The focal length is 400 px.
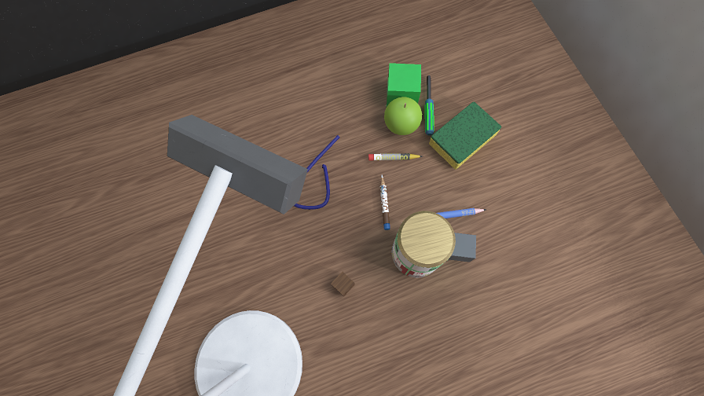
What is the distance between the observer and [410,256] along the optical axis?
497 mm

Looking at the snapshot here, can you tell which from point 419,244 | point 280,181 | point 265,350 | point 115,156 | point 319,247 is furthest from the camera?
point 115,156

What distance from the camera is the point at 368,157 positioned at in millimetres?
650

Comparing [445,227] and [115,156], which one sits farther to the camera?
[115,156]

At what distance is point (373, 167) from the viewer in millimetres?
655

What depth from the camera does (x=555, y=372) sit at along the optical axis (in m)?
0.552

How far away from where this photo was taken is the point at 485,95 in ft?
2.271

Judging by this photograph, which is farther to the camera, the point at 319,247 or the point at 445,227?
the point at 319,247

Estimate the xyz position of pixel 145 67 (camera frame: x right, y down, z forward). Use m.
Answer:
(-0.377, -0.239, 0.728)

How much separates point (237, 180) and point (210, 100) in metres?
0.514

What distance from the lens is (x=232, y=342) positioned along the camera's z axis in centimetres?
55.8

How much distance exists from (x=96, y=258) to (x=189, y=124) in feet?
1.595

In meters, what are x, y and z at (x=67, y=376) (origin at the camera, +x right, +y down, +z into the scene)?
(-0.404, 0.254, 0.566)

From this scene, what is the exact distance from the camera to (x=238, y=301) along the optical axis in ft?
1.945

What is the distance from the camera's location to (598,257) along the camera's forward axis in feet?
1.970

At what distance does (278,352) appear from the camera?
0.552 m

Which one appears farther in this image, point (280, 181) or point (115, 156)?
point (115, 156)

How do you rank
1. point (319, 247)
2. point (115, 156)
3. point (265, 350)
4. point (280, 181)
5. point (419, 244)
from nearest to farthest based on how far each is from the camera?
point (280, 181) < point (419, 244) < point (265, 350) < point (319, 247) < point (115, 156)

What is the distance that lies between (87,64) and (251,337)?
2.064ft

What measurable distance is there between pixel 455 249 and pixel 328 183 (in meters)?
0.222

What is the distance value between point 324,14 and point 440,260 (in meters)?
0.525

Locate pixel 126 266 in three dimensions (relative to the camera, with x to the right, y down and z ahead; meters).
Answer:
(-0.348, 0.106, 0.613)

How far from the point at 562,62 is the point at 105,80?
823 mm
